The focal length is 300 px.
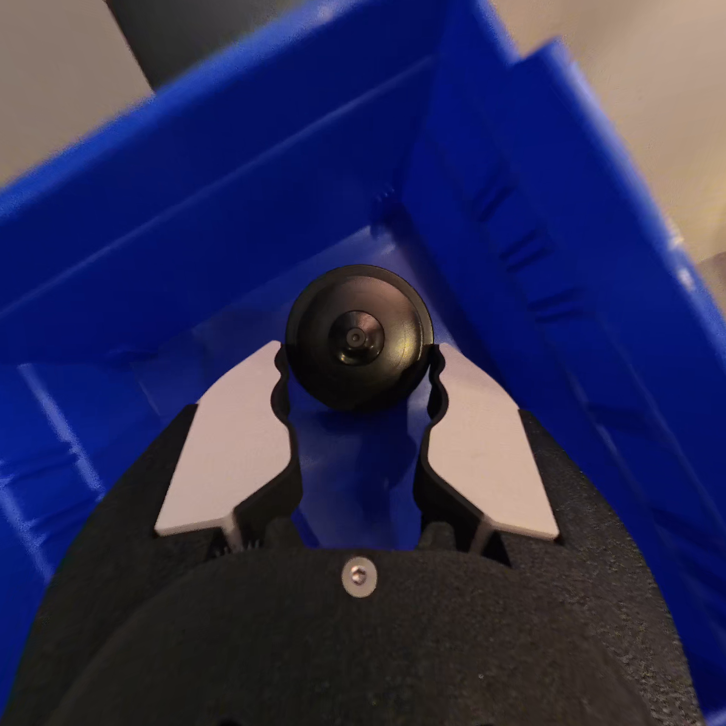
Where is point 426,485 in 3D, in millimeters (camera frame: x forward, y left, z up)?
(72, -15, -29)

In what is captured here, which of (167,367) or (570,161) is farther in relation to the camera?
(167,367)

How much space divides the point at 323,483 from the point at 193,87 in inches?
6.78

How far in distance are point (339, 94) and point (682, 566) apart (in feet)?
0.704

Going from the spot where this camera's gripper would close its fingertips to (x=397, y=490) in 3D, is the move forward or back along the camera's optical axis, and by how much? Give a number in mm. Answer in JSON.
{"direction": "forward", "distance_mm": 32}

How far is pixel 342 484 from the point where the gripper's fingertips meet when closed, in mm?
85

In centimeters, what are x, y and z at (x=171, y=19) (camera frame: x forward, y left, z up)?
(17.7, 11.2, 20.0)

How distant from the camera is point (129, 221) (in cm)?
9.6

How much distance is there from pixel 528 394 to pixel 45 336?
21.7 centimetres

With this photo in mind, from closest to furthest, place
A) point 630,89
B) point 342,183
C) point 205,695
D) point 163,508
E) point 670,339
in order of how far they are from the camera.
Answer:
point 205,695 → point 163,508 → point 670,339 → point 342,183 → point 630,89

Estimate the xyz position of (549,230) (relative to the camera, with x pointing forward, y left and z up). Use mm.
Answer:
(98, -60, 43)

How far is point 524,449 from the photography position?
7.8 centimetres

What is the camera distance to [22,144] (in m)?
0.180

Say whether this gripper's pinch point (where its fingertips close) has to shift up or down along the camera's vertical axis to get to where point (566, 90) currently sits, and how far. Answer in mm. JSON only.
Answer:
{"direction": "up", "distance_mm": 58}

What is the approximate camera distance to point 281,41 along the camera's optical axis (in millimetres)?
74

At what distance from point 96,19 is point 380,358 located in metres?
0.263

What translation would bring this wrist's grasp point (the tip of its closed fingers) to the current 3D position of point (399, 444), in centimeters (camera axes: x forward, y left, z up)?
(3.2, -2.2, -5.5)

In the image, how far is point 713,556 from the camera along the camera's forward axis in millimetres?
106

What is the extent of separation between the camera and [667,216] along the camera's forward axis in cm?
17.4

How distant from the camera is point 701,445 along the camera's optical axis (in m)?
0.090

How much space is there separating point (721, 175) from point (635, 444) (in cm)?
18.2

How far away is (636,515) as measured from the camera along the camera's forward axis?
0.131 metres

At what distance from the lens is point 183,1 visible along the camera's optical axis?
6.98 inches

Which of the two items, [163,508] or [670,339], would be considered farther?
[670,339]

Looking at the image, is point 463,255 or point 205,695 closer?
point 205,695

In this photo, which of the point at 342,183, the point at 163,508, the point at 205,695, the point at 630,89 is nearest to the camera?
the point at 205,695

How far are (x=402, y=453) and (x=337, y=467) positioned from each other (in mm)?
39
